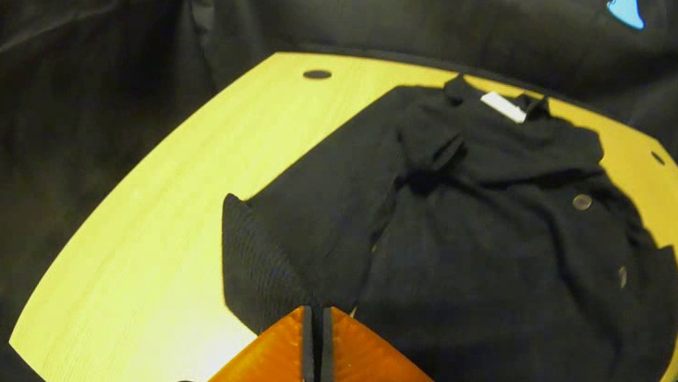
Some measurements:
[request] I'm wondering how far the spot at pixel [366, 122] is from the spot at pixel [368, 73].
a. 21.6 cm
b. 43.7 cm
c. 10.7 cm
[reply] a
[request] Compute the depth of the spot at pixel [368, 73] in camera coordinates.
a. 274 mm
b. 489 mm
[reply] b
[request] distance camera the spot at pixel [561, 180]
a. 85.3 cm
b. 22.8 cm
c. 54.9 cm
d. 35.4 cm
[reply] b
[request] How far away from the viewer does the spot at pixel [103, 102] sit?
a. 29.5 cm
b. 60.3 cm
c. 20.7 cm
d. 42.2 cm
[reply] d
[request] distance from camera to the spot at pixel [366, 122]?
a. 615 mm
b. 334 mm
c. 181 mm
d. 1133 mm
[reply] b
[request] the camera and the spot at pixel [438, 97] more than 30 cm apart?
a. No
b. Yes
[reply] b
